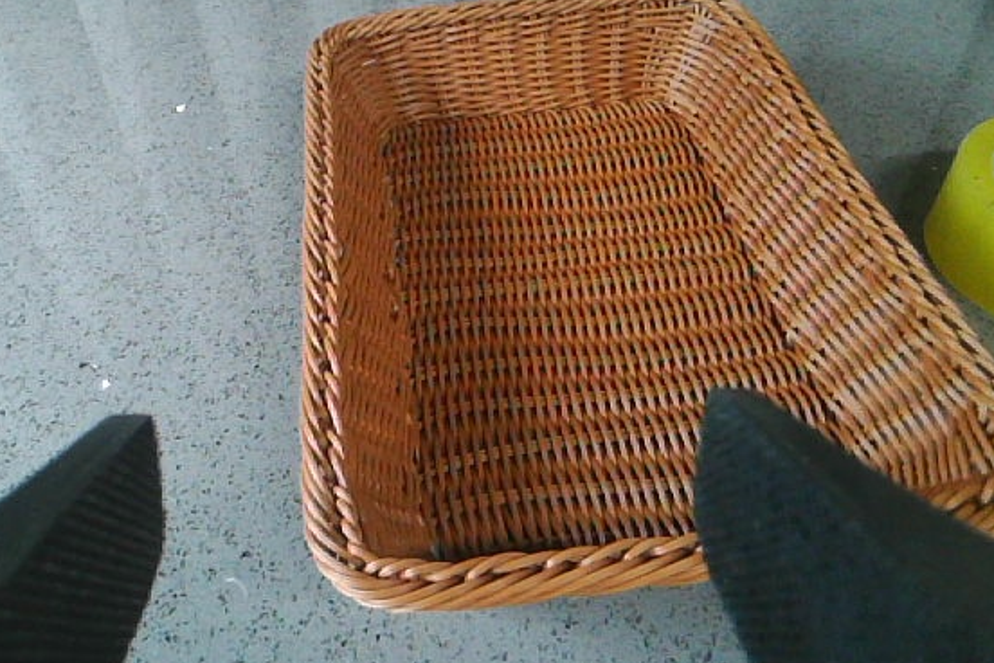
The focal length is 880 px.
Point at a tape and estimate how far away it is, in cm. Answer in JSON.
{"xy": [976, 222], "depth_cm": 41.3}
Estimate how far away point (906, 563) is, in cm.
7.0
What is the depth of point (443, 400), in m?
0.37
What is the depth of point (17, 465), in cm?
37.1
